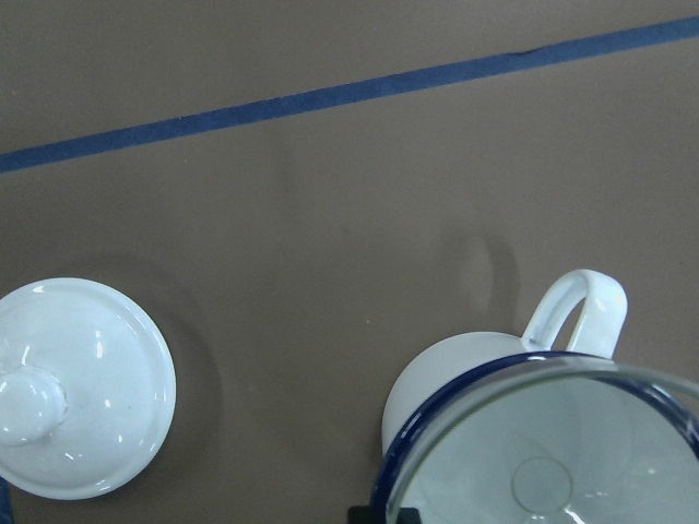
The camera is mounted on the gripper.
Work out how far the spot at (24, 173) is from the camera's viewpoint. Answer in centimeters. 25.9 cm.
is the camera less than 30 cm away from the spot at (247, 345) Yes.
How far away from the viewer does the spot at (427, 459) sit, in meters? 0.191 m.
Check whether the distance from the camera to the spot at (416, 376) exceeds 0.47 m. No.
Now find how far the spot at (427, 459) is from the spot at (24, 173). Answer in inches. 9.5 in.
